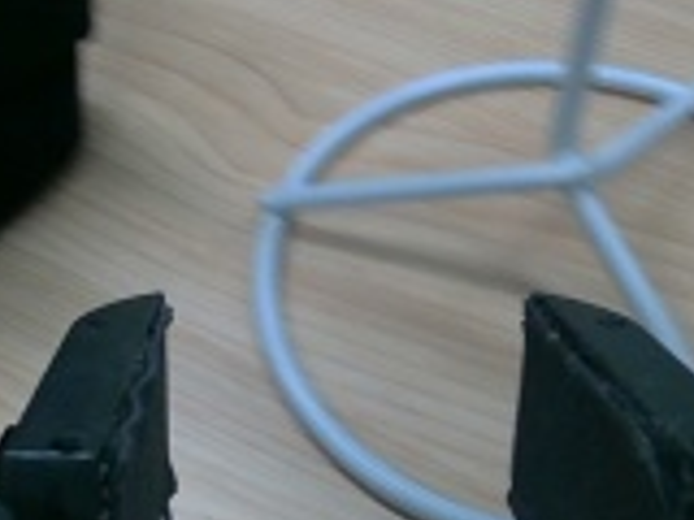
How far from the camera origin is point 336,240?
0.224 m

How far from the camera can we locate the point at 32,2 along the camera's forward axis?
211 mm

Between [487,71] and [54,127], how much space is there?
113mm

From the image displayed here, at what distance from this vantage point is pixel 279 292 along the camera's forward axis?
21.4 centimetres

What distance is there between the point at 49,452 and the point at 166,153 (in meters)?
0.182

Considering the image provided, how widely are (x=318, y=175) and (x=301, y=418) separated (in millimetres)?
69

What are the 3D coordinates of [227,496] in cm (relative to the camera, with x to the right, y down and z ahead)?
(-2.4, 4.7, 18.2)

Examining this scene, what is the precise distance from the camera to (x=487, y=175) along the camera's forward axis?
227 mm

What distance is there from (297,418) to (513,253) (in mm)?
65

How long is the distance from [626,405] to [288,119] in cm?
18.2

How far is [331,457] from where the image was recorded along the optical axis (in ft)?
0.615

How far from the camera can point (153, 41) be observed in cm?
27.5

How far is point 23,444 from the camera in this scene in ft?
0.232

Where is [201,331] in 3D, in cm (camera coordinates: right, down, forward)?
(-3.3, 1.6, 20.8)

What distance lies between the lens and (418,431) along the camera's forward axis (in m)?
0.191

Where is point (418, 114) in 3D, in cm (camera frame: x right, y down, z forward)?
(1.8, -3.8, 25.1)

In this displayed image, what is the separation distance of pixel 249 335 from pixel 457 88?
9.2cm

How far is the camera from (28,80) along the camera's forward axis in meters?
0.219
